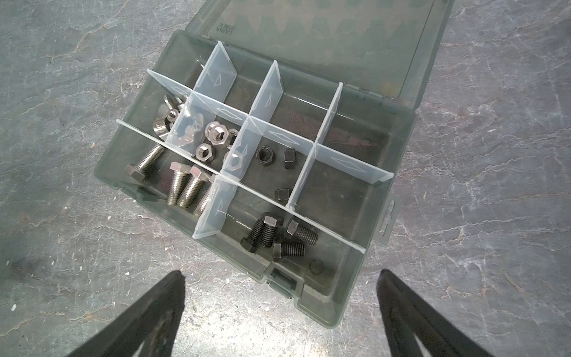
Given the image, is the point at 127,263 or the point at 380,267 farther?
the point at 127,263

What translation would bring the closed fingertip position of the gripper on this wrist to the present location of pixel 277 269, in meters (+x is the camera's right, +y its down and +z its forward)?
(-0.003, 0.045, 0.112)

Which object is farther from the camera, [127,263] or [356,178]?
[127,263]

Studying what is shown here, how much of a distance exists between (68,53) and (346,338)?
1.919 feet

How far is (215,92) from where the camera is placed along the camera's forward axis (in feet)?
0.827

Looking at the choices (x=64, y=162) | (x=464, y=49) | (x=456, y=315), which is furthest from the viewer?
(x=64, y=162)

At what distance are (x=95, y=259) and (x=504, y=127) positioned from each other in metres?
0.513

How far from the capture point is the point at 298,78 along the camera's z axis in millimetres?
220

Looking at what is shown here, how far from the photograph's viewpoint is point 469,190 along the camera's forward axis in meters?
0.210

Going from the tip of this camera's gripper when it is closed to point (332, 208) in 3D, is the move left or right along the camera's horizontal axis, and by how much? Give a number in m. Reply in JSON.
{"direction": "right", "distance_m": 0.059}

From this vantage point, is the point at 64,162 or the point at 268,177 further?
the point at 64,162

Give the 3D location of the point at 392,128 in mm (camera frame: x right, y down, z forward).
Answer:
(125, -45, 223)

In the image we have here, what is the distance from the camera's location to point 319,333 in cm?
20.5

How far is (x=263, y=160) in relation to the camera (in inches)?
9.71

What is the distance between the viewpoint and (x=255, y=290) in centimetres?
22.3

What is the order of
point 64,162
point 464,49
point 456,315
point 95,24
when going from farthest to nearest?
point 95,24
point 64,162
point 464,49
point 456,315

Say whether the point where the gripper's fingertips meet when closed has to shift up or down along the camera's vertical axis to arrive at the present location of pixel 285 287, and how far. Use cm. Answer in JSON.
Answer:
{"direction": "down", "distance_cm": 4.5}

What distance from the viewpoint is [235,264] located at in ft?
0.604

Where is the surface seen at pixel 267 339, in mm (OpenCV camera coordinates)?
(-14, 167, 211)

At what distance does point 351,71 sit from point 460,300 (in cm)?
25.8

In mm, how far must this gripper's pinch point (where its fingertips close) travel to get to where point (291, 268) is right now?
136

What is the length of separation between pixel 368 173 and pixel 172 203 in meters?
0.226

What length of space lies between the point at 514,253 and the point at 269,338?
0.841ft

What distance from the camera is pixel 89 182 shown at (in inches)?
11.36

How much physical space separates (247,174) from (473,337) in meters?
0.269

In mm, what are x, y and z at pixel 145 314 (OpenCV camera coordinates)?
(-47, 47, 70)

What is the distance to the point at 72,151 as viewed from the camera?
305mm
